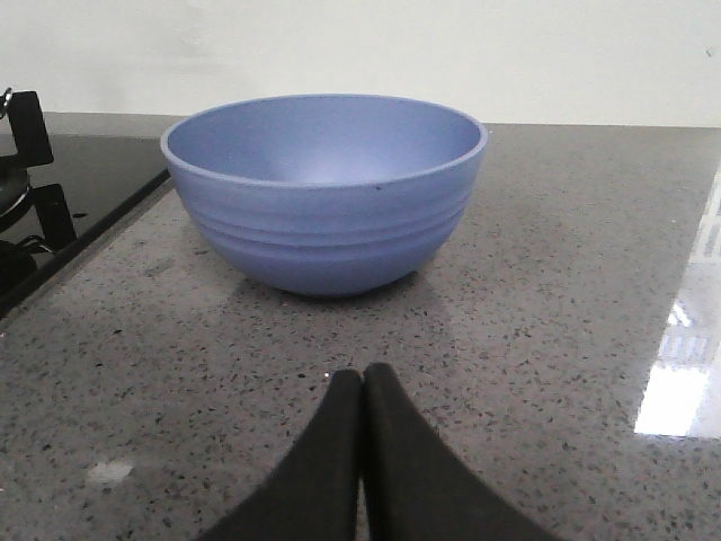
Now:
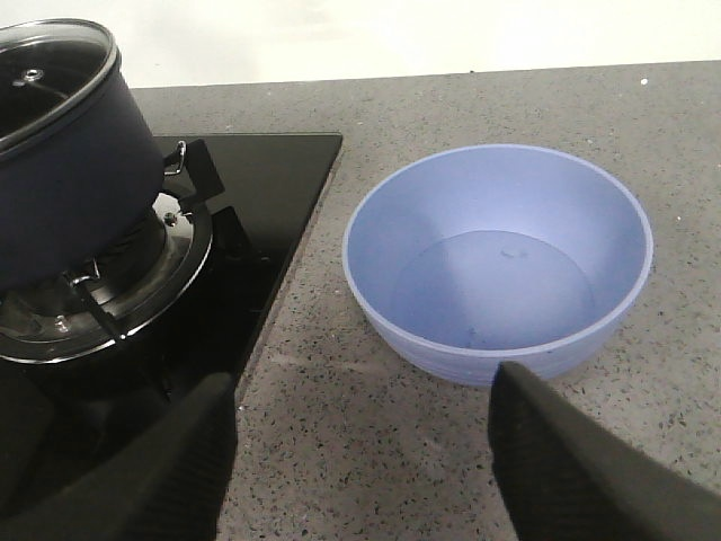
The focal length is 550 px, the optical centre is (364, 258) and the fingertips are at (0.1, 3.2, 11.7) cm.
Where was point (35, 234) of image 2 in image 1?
out of view
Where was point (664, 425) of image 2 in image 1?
[509, 337]
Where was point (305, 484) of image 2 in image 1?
[66, 400]
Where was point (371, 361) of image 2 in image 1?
[189, 295]
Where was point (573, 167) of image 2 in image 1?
[416, 108]
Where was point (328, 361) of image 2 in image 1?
[134, 295]
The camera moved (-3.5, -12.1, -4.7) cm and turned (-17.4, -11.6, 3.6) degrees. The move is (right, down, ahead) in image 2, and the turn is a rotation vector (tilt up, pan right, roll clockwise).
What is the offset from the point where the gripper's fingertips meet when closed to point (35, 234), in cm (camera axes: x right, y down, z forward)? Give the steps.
In image 1: out of view, so can't triangulate
Estimated depth ≈ 29.5 cm
Right of the camera = (x - centre x) · depth / focal length = (35 - 364) · 29.5 / 550 = -17.6 cm
Down from the camera = (y - centre y) · depth / focal length = (234 - 258) · 29.5 / 550 = -1.3 cm
From the fingertips = (right, down, depth) - fingertips = (-17.6, -1.3, 29.5) - (0.1, 3.2, 11.7) = (-17.7, -4.5, 17.8) cm
Between the fingers? no
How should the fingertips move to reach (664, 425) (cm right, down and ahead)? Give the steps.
In image 1: (509, 337)
Lens distortion: small
Corrected for the turn = (509, 337) rotated by (17.4, 11.6, -3.6) degrees = (638, 154)
Shift in y = 154 - 425 = -271 px
Pixels from centre = 154 - 258 = -104 px
Depth = (focal length · move down - pixels from centre · move ahead) / shift = (550 · (-12.1) - (-104) · (-4.7)) / (-271) = (-6655 - 488.8) / (-271) = -7143.8 / (-271) = 26.4 cm
Right of the camera ≈ 14.2 cm
Down from the camera ≈ 7.9 cm
From the fingertips = (right, down, depth) - fingertips = (14.2, 7.9, 26.4) - (0.1, 3.2, 11.7) = (14.1, 4.7, 14.7) cm
Between the fingers? no
